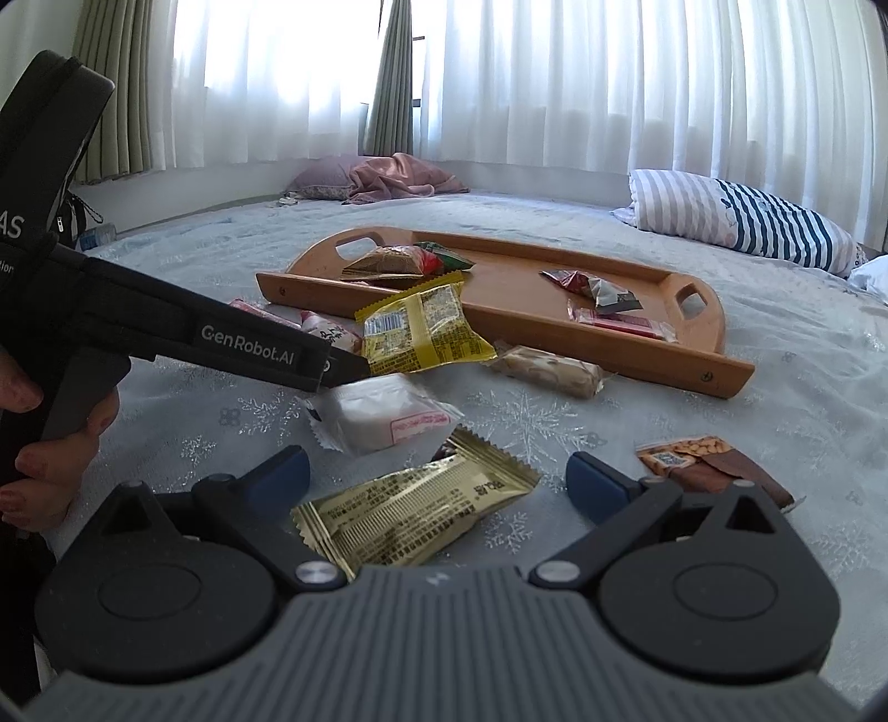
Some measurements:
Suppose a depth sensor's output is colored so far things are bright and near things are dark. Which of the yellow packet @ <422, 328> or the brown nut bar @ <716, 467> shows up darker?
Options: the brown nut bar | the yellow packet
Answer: the brown nut bar
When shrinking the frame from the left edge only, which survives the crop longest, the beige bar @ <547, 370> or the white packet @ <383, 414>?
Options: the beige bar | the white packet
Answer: the beige bar
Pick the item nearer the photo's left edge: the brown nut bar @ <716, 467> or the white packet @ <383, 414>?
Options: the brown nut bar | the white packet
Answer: the white packet
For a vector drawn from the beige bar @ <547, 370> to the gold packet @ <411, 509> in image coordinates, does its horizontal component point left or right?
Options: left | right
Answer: left
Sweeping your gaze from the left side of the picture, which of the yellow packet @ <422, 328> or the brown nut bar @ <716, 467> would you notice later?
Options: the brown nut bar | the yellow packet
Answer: the brown nut bar
